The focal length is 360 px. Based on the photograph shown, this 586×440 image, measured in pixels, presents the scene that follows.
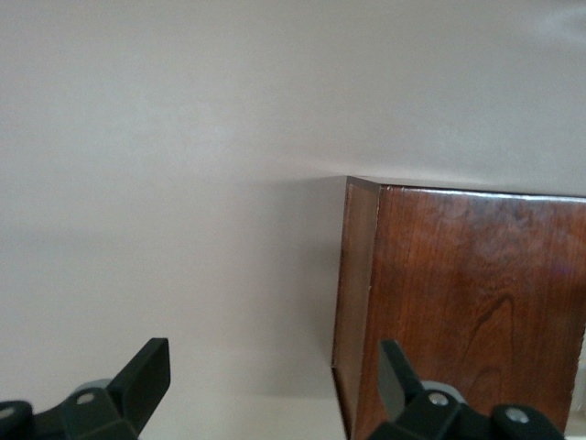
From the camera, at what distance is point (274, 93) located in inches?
22.03

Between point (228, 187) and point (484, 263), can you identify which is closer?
point (484, 263)

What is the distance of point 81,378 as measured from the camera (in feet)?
2.076

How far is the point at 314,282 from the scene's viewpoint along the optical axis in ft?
2.012

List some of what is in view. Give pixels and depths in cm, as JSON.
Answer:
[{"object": "box", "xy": [466, 303], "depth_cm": 39.9}]

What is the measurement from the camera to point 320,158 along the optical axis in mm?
578

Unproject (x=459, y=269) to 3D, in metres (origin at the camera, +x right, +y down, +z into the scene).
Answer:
(0.181, 0.051, 0.392)

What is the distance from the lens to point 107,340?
622 mm

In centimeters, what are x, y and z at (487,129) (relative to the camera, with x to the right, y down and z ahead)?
(31.4, -15.4, 57.7)

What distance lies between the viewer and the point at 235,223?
593mm

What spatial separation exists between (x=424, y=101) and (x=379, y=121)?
0.258ft

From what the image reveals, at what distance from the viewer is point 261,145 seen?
1.878 ft

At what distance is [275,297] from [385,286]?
0.875 feet

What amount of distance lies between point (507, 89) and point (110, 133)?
643 mm

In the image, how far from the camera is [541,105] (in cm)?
57.3

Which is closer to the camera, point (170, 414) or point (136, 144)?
point (136, 144)

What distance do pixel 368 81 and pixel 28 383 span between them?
31.01 inches

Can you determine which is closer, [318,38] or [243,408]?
[318,38]
